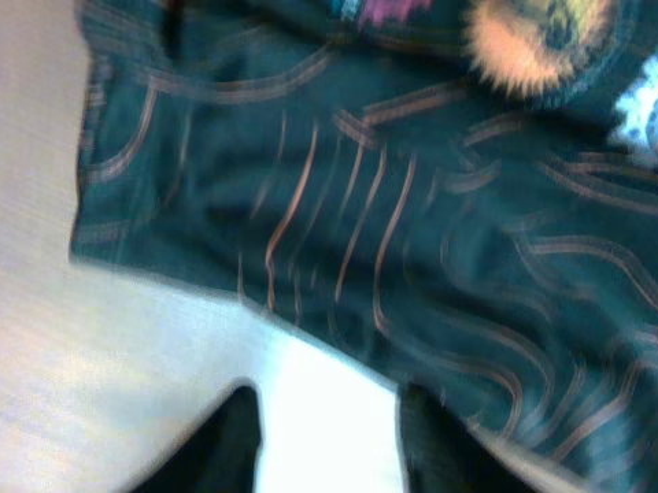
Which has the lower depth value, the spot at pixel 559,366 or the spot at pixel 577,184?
the spot at pixel 577,184
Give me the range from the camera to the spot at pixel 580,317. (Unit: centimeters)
about 17.0 cm
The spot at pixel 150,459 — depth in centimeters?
about 24.8 cm
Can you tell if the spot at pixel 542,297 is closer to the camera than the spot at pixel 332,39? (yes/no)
no
